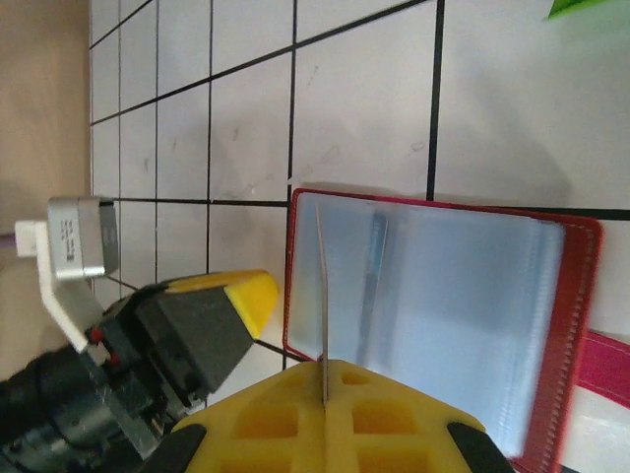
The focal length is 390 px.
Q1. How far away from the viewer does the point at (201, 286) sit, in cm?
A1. 21.6

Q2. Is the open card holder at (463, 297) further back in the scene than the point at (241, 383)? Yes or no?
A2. no

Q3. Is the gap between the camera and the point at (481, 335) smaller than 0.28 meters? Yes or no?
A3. yes

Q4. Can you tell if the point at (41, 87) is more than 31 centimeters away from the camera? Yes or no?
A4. yes

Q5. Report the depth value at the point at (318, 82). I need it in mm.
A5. 233

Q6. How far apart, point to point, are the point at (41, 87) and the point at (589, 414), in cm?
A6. 70.5

